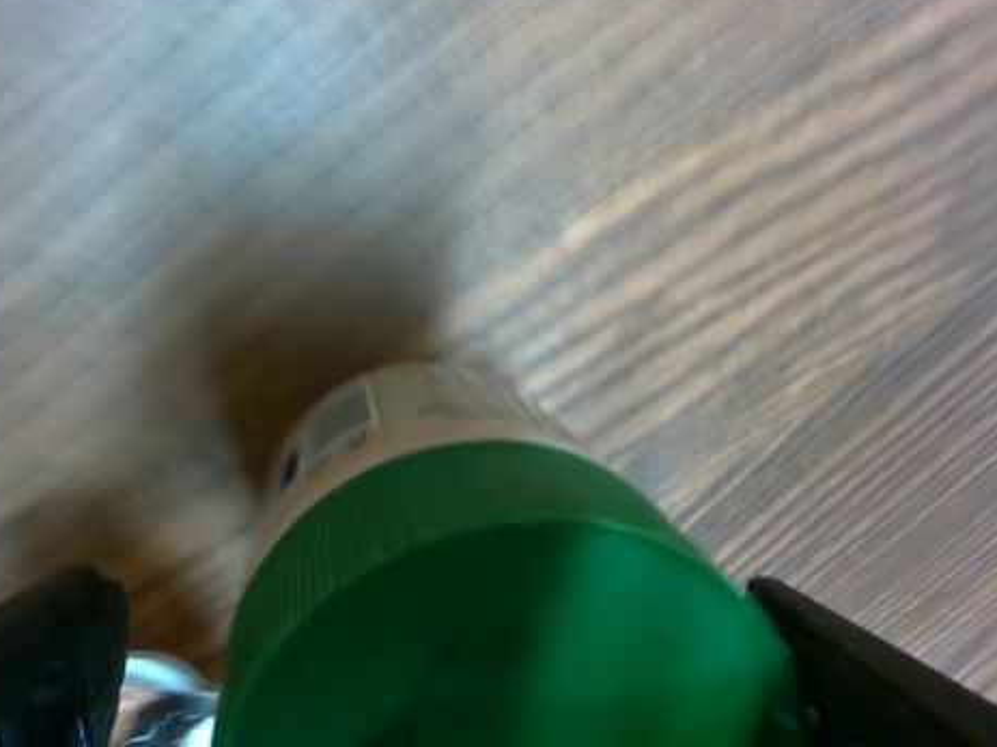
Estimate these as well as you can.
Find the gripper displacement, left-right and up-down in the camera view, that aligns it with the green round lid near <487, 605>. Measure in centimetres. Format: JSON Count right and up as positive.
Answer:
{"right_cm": 0.7, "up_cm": 2.2}
